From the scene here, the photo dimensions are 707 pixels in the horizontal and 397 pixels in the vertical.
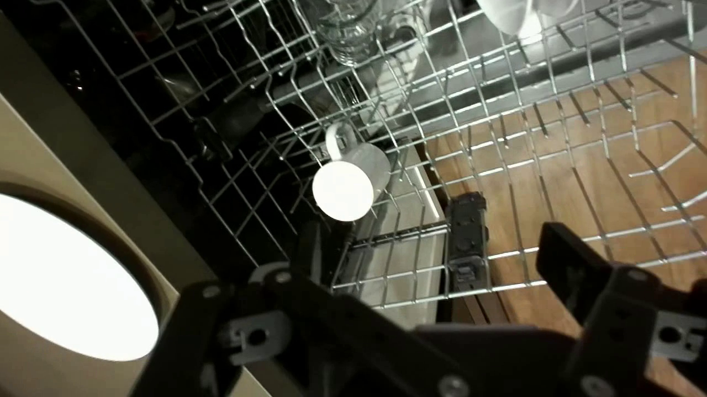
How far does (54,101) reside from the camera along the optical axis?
0.291m

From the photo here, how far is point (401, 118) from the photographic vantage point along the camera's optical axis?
1.856 ft

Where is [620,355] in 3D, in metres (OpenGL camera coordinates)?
(0.051, -0.030, -0.078)

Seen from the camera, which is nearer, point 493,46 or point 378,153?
point 493,46

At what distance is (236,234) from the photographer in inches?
21.29

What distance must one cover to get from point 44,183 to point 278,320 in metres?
0.281

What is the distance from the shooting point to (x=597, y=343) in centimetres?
8.2

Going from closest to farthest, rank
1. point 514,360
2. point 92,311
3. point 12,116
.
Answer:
1. point 514,360
2. point 12,116
3. point 92,311

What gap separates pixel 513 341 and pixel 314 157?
1.791ft

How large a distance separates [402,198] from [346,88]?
7.74 inches

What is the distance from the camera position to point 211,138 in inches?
20.26

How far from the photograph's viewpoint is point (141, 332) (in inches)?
13.99

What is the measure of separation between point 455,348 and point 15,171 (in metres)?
0.346

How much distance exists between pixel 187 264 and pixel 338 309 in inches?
11.87

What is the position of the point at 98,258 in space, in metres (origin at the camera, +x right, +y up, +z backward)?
(-0.200, -0.046, -0.315)

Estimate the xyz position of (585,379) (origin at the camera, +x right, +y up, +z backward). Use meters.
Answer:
(0.040, -0.032, -0.071)

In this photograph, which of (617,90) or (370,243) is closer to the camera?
(617,90)

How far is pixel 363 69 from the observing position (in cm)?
54.1

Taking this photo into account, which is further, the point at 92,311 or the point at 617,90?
the point at 617,90

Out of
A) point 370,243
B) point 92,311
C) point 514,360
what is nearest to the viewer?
point 514,360

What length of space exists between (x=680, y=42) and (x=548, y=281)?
0.435m

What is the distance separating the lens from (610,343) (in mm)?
83

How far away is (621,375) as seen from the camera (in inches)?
2.83
